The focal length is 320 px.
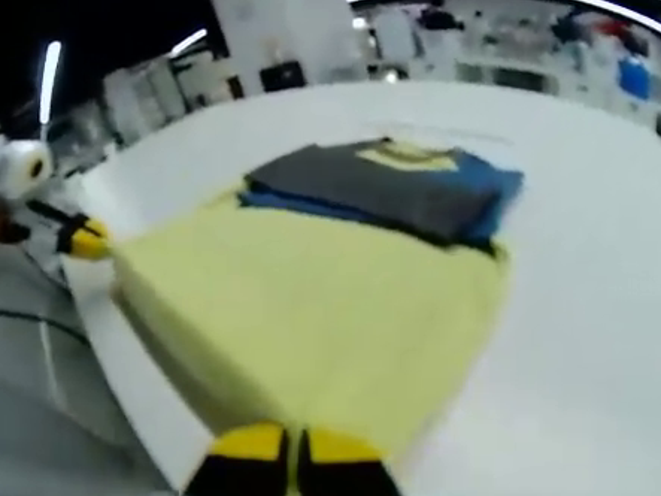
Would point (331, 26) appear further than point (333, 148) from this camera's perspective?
Yes

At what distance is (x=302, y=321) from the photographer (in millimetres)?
173

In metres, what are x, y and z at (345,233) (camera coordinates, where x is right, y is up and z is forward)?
(0.012, 0.012, 0.258)

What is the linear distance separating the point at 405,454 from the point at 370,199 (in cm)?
23.0

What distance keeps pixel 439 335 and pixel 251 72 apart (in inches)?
134.93

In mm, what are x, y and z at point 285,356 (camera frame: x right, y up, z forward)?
(-21, -53, 146)

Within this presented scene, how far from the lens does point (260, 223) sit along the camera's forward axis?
0.976 ft

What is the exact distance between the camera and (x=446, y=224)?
0.824 ft

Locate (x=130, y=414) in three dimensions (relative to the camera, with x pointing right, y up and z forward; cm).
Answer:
(-13.4, -11.3, 15.9)

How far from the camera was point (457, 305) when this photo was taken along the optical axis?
0.579 feet

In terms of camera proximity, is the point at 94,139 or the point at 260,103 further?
the point at 94,139

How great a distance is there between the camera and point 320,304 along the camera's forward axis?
187 millimetres

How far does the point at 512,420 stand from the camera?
12.5 cm

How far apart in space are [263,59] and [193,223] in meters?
3.096

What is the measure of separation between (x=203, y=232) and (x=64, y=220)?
0.171 meters

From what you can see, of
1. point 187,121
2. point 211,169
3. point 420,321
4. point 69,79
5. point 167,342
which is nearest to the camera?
point 420,321

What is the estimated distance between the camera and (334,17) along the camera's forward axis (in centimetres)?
264.4

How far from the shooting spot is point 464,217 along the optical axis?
0.846 ft

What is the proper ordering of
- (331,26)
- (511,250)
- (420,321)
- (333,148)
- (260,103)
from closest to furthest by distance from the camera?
(420,321) < (511,250) < (333,148) < (260,103) < (331,26)

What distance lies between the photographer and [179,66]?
16.346 feet

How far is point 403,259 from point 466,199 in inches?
4.62

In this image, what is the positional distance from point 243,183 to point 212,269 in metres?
0.220

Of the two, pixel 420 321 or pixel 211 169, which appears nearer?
pixel 420 321
